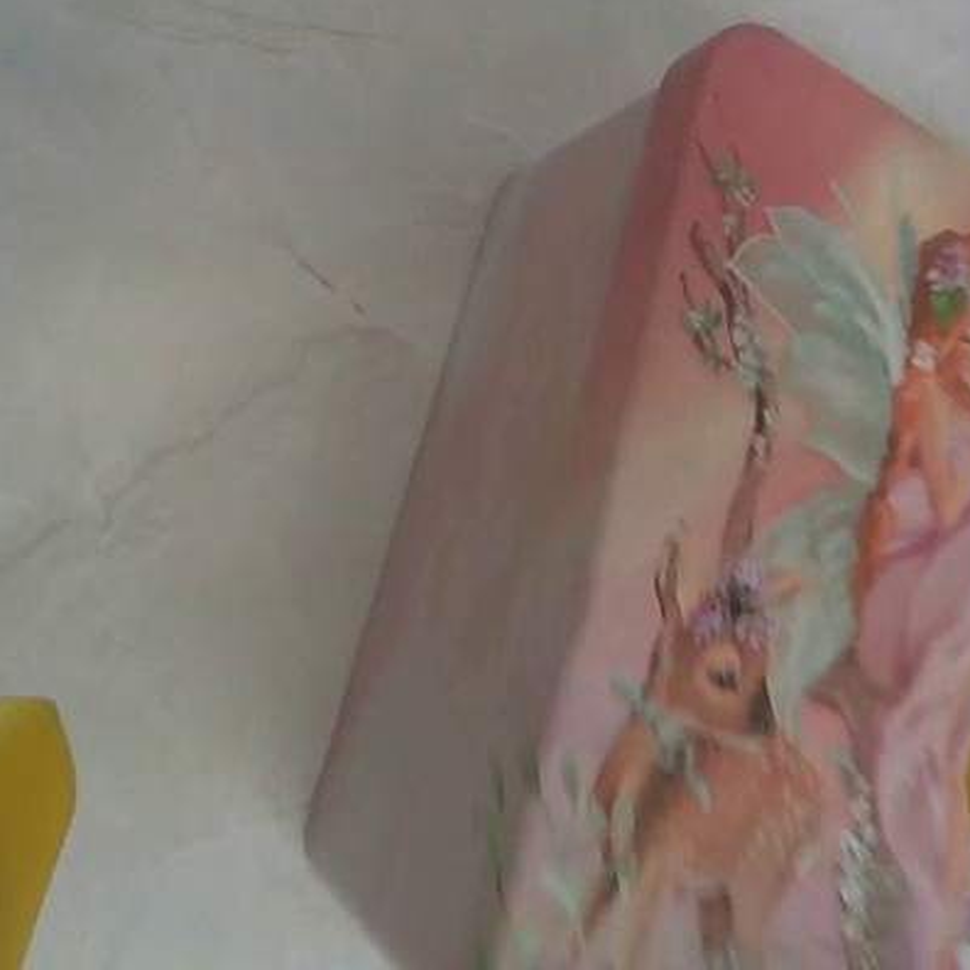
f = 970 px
How much more must the gripper move forward for its fingers to be level with the pink tin at (816, 454) in inches? No need to be exact. Format: JSON -> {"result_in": 3}
can u tell if the pink tin at (816, 454) is left or right of gripper
Format: JSON -> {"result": "right"}
